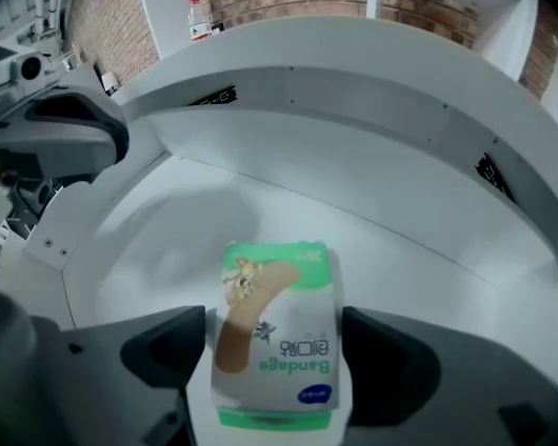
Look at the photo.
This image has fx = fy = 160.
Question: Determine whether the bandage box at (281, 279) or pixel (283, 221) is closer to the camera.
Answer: The bandage box at (281, 279) is nearer.

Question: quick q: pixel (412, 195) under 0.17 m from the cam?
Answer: Yes

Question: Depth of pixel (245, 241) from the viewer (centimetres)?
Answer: Close to 13.1 cm.

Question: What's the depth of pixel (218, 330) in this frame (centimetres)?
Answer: Maybe 7.9 cm.

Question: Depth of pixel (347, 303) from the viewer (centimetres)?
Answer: Approximately 9.8 cm.

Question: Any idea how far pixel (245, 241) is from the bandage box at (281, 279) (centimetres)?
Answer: Roughly 5.0 cm in a straight line.

